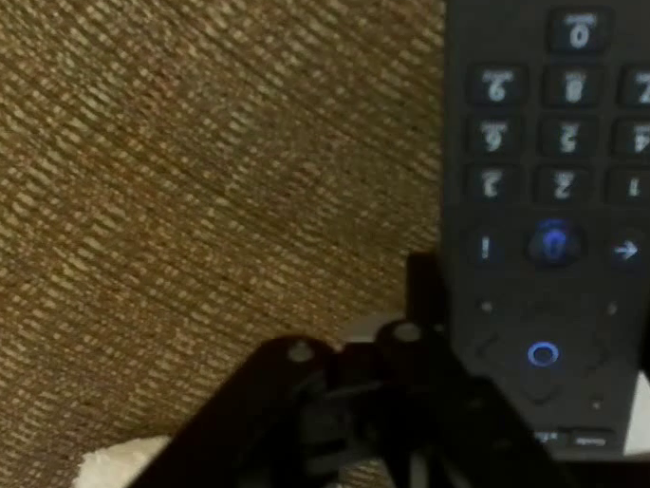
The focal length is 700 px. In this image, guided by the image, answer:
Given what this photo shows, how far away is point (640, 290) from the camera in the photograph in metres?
0.136

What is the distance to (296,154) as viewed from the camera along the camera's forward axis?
188mm

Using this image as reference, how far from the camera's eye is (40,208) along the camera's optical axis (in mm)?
200

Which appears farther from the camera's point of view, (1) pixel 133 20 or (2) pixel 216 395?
(1) pixel 133 20

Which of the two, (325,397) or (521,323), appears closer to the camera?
(325,397)

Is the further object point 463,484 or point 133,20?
point 133,20

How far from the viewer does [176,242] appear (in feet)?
0.652

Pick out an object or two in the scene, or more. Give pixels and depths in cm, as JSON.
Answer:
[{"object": "remote", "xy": [565, 159], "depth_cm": 12.6}]

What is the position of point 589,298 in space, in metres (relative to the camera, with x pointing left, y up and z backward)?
(-0.055, -0.011, -0.139)

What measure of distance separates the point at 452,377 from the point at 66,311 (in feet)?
0.443

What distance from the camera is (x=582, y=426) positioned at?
0.155 m

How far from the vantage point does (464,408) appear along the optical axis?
95 mm

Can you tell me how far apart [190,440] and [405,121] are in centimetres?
10.7

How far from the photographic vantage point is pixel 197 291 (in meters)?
0.201

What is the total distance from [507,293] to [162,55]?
0.108 metres

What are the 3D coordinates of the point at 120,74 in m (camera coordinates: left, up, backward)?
(0.053, 0.045, -0.190)

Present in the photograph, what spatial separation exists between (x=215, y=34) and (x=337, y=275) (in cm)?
7.3

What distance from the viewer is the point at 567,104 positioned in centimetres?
12.2
